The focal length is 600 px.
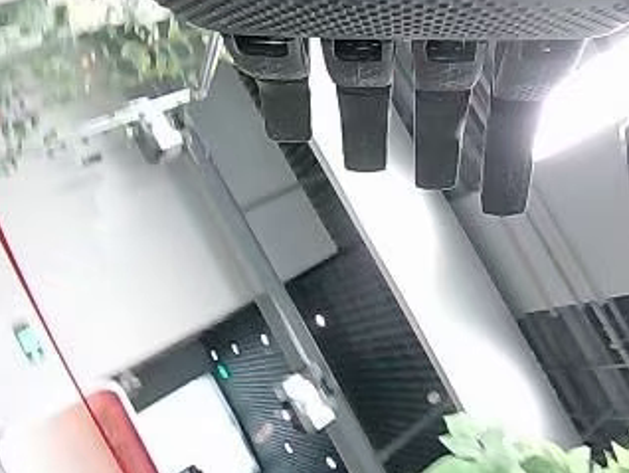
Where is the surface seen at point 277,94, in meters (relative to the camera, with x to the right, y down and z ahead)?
(-0.009, -0.035, 0.149)

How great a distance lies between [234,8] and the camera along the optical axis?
0.076 metres

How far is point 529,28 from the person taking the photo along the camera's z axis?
77 mm

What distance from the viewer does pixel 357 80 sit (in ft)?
0.516

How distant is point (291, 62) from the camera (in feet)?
0.414

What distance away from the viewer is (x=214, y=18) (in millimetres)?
82

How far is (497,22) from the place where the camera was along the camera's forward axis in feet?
0.248

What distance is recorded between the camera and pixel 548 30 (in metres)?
0.077

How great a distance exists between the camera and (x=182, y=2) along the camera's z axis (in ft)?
0.245

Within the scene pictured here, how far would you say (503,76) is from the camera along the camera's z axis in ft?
0.445
